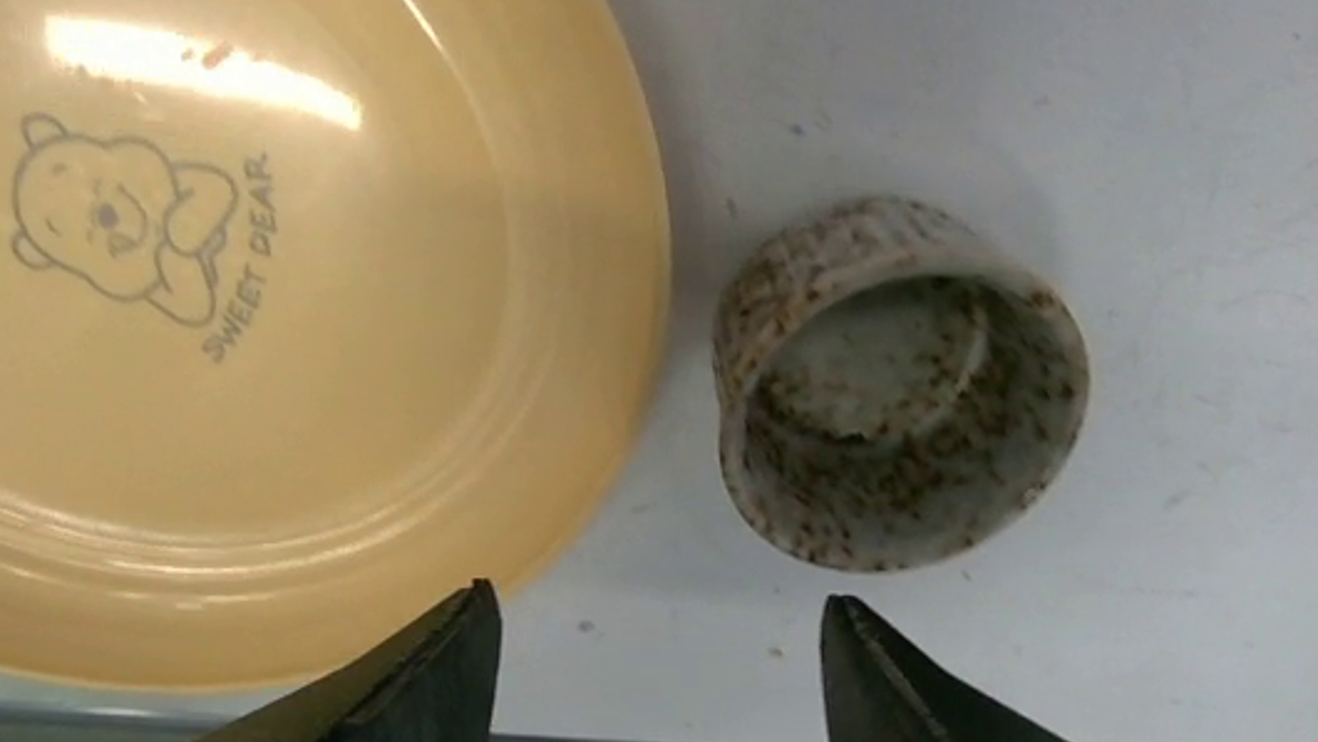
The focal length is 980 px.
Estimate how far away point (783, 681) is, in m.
0.283
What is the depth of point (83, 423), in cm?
19.9
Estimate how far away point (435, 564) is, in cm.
22.0
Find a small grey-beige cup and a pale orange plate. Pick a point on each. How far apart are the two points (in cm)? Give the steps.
Small grey-beige cup: at (902, 375), depth ≈ 21.8 cm
Pale orange plate: at (289, 214), depth ≈ 18.1 cm
Gap in the image plane ≈ 12.5 cm
Depth gap = 21.8 - 18.1 = 3.7 cm
Total distance = √(gap in the image plane² + depth gap²) = √(12.5² + 3.7²) = 13.0 cm
